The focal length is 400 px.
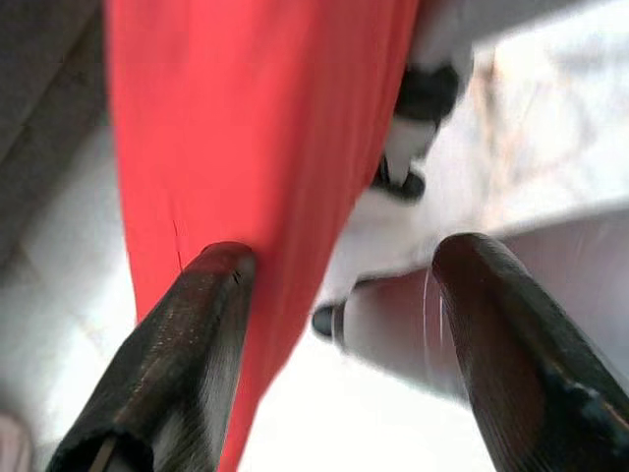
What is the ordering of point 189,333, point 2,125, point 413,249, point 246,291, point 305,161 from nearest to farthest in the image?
point 189,333
point 246,291
point 305,161
point 2,125
point 413,249

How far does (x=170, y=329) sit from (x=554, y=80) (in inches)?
33.37

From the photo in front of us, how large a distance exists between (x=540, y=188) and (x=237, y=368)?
75.3 cm

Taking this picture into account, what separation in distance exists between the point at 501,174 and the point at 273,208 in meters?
0.698

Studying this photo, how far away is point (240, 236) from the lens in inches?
4.06

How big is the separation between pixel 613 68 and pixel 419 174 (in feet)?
1.356

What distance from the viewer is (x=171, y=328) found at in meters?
0.062

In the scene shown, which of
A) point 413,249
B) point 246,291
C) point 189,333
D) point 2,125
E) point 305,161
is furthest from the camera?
point 413,249

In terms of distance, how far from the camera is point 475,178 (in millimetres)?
710

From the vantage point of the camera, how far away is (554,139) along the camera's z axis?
712 mm

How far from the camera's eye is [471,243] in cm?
9.2

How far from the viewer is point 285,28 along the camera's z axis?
0.306 feet

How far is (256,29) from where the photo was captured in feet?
0.309

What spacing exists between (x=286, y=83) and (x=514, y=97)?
0.754 meters

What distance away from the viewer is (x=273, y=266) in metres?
0.107

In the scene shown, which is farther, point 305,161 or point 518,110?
point 518,110

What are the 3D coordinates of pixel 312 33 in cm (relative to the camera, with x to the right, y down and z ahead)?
(-0.1, -4.8, 9.5)

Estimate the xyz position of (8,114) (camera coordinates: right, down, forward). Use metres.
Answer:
(-0.382, -0.149, 0.491)

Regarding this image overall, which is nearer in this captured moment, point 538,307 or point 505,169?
point 538,307

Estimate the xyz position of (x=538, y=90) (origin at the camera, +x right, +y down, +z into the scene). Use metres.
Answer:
(0.401, -0.263, 0.725)

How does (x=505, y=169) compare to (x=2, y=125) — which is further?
(x=505, y=169)

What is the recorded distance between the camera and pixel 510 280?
73 mm

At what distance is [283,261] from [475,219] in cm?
66.0
